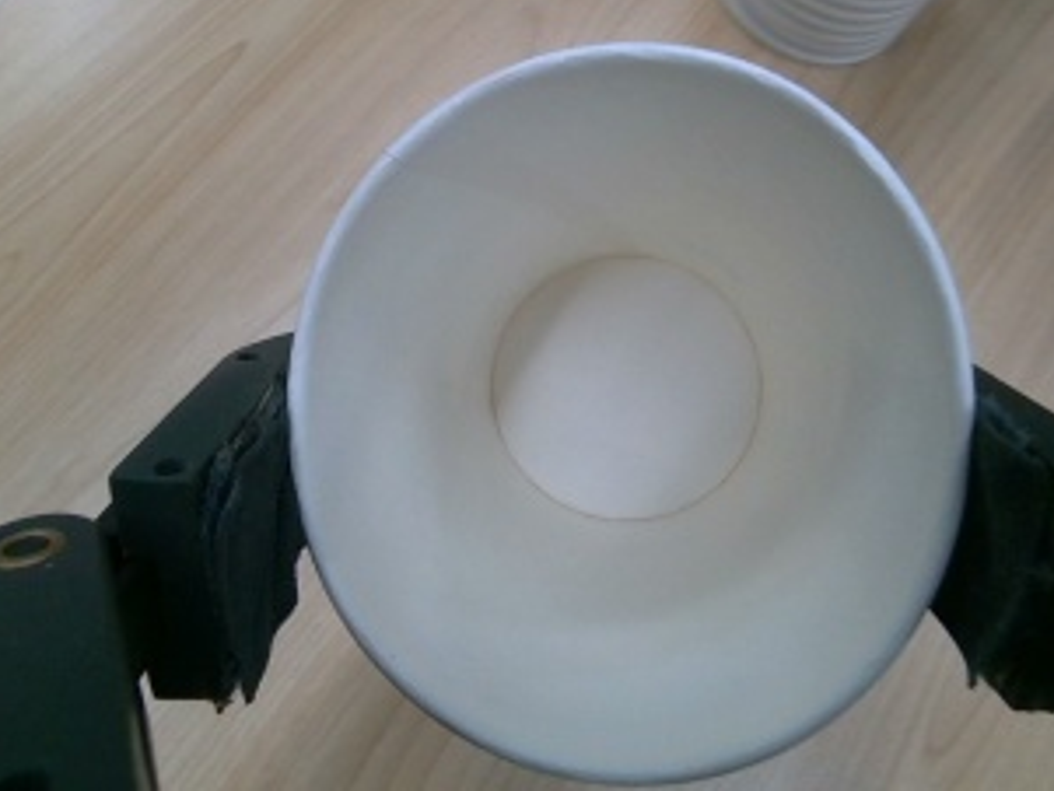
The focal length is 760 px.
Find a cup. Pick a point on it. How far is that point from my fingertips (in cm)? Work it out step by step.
Where the fingertips would meet: pixel (576, 414), depth ≈ 11.2 cm
Cup: pixel (632, 393), depth ≈ 13.0 cm
Forward = object depth - fingertip depth = 13.0 - 11.2 = 1.8 cm
Right of the fingertips ≈ 1.1 cm
Down from the fingertips ≈ -0.2 cm
Total distance = sqrt(forward^2 + right^2 + down^2) = sqrt(1.8^2 + 1.1^2 + (-0.2)^2) = 2.1 cm
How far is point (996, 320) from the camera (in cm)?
24.0
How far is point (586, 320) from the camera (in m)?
0.130
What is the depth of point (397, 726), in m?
0.188
